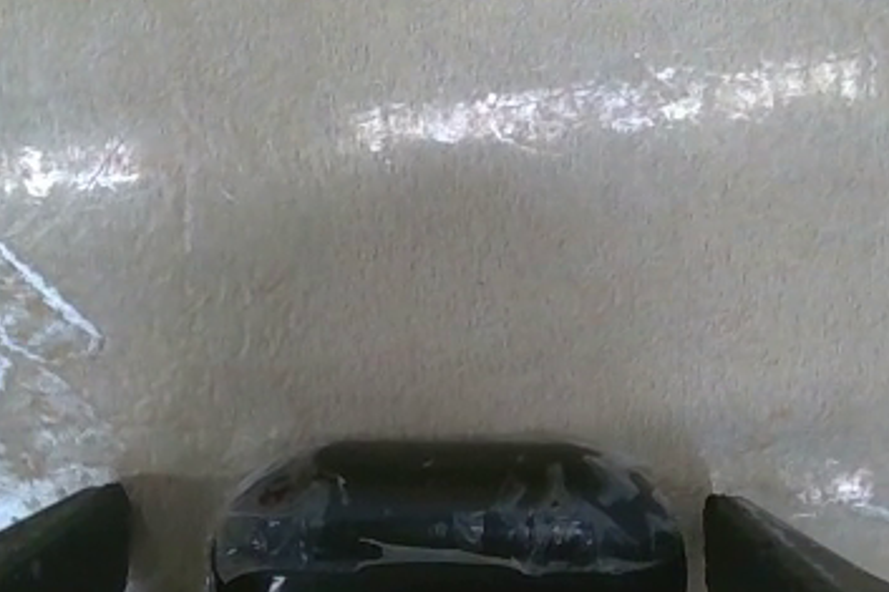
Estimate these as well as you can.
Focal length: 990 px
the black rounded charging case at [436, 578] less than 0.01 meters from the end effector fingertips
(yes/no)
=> no
